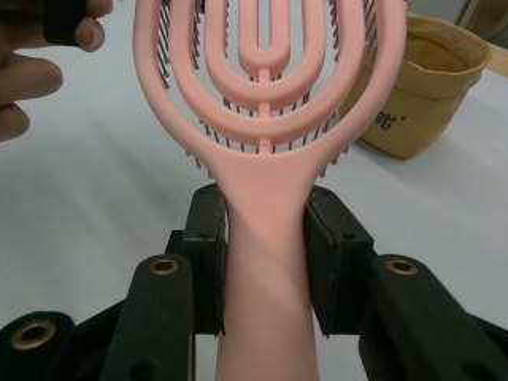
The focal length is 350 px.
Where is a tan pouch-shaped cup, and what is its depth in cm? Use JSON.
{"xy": [448, 54], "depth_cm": 25.0}
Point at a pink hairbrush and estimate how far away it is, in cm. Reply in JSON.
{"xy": [265, 145], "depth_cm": 9.8}
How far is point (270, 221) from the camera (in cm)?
9.3
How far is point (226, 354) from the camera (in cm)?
8.6
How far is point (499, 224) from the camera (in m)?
0.230
